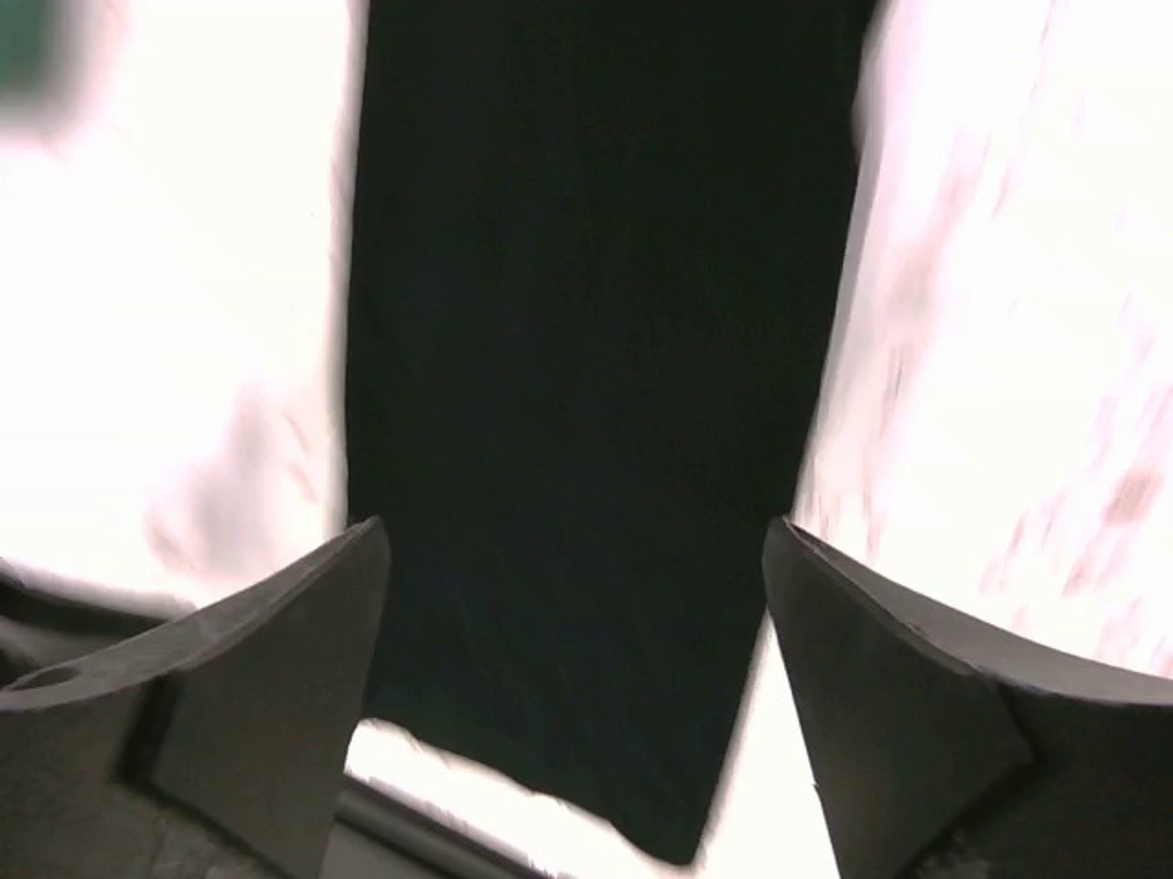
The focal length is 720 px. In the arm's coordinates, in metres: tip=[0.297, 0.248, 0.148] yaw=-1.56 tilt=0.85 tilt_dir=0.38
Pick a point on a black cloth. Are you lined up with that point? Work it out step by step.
Black cloth: pixel (605, 191)
Where the gripper would land if lowered straight down: (707, 469)
Gap right in the picture ≈ -0.037 m
Gap up in the picture ≈ 0.102 m
Picture right, in the arm's axes = (cos(yaw), sin(yaw)) = (cos(-1.56), sin(-1.56)) = (0.011, -1.000)
Picture up, in the arm's axes = (-sin(yaw), cos(yaw)) = (1.000, 0.011)
Move = gap right × picture right + gap up × picture up = -0.037 × (0.011, -1.000) + 0.102 × (1.000, 0.011) = (0.102, 0.038) m
New position = tip + move = (0.297, 0.248) + (0.102, 0.038) = (0.399, 0.286) m
Distance to move = √(0.102² + 0.038²) = 0.109 m
Lined up (within 0.02 m)? 0.109 ≥ 0.02, so no
